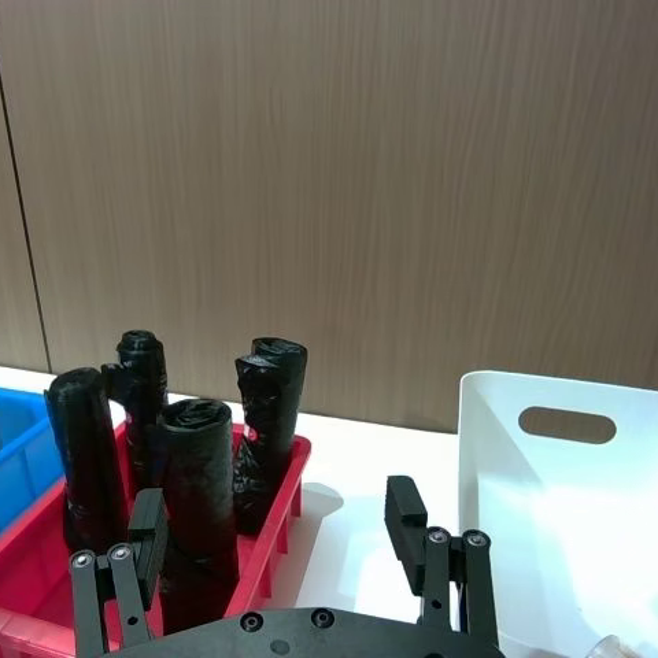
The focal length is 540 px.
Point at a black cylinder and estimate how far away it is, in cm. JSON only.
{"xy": [96, 520], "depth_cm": 39.5}
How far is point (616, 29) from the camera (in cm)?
44.2
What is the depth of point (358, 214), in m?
0.560
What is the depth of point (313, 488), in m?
0.527
